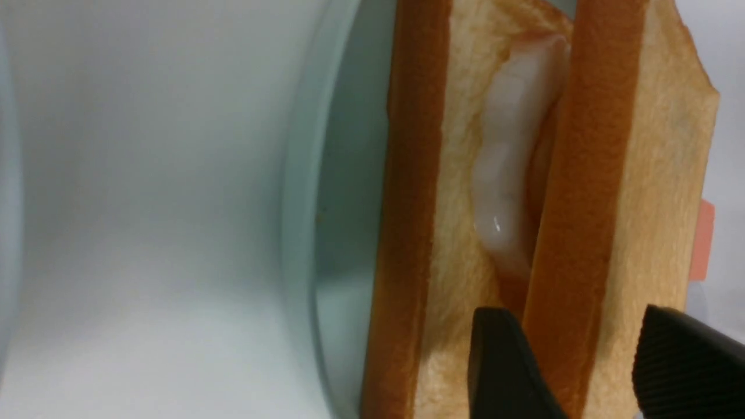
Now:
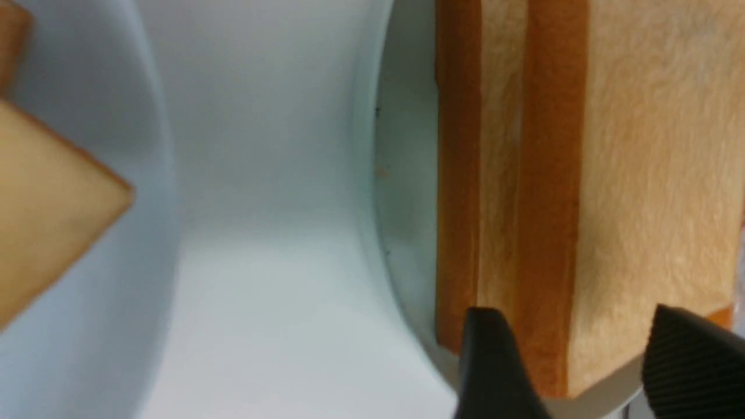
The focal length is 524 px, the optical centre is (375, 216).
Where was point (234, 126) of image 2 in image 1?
[132, 136]
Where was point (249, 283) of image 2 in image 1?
[132, 348]
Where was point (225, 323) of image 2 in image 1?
[91, 402]
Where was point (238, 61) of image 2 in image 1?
[146, 49]
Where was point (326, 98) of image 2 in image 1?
[260, 111]
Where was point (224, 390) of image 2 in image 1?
out of view
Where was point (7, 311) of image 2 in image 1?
out of view
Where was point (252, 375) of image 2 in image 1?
out of view
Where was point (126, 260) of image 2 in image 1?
out of view
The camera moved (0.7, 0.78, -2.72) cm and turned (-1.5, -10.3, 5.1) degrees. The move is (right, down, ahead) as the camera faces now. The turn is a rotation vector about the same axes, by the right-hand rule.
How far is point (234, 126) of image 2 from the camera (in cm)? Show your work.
Match in image 1: (132, 136)
Lens distortion: small
Corrected for the turn = (132, 136) rotated by (1.5, 10.3, -5.1) degrees = (232, 144)
Parallax in y = 144 - 126 = 18 px
Pixels from centre = 144 - 216 = -72 px
Depth = (focal length · move down - pixels from centre · move ahead) / parallax = (524 · 0.78 - (-72) · (-2.72)) / 18 = (408.72 - 195.84) / 18 = 212.88 / 18 = 11.8 cm
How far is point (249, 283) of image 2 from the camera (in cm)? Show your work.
Match in image 1: (132, 348)
Lens distortion: small
Corrected for the turn = (132, 348) rotated by (1.5, 10.3, -5.1) degrees = (251, 342)
Parallax in y = 342 - 283 = 59 px
Pixels from centre = 342 - 216 = 126 px
Depth = (focal length · move down - pixels from centre · move ahead) / parallax = (524 · 0.78 - 126 · (-2.72)) / 59 = (408.72 - (-342.72)) / 59 = 751.44 / 59 = 12.7 cm
